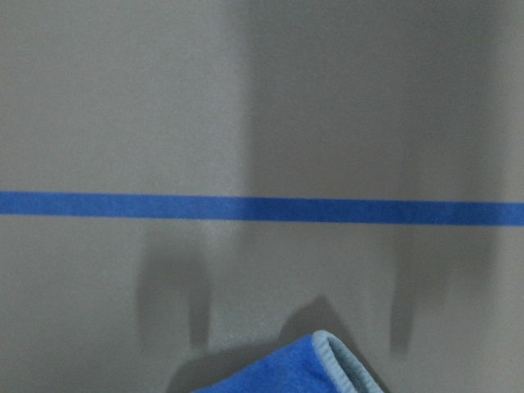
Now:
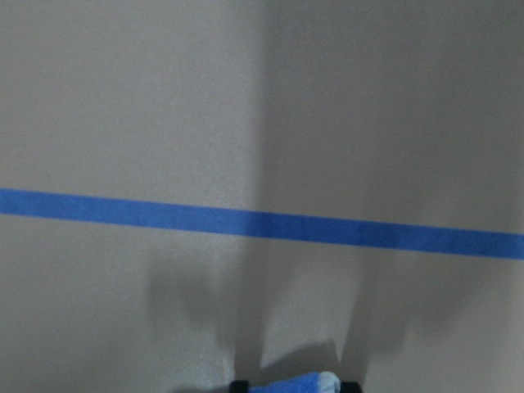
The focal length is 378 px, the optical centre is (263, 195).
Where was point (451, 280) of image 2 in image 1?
[456, 249]
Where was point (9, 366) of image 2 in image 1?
[53, 357]
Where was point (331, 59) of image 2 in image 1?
[333, 55]
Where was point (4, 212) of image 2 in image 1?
[43, 213]
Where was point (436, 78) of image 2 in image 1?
[429, 66]
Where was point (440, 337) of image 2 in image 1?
[450, 304]
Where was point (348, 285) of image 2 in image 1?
[362, 260]
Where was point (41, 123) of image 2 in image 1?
[74, 130]
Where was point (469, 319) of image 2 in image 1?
[475, 285]
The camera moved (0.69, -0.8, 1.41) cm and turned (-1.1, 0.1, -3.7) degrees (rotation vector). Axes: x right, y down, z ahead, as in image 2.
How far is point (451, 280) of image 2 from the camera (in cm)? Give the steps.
In image 1: (456, 249)
Lens distortion: small
Corrected for the turn = (456, 249) rotated by (1.1, -0.1, 3.7) degrees = (451, 254)
Disparity in y = 254 - 280 = -26 px
Pixels from centre = 254 - 195 = 59 px
Depth = (focal length * move down - pixels from centre * move ahead) / disparity = (378 * (-0.8) - 59 * 1.41) / (-26) = (-302.4 - 83.19) / (-26) = -385.59 / (-26) = 14.8 cm
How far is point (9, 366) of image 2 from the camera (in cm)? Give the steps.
In image 1: (53, 357)
Lens distortion: small
Corrected for the turn = (53, 357) rotated by (1.1, -0.1, 3.7) degrees = (44, 335)
Disparity in x = 44 - 9 = 35 px
Pixels from centre = 44 - 263 = -219 px
Depth = (focal length * move right - pixels from centre * move ahead) / disparity = (378 * 0.69 - (-219) * 1.41) / 35 = (260.82 - (-308.79)) / 35 = 569.61 / 35 = 16.3 cm
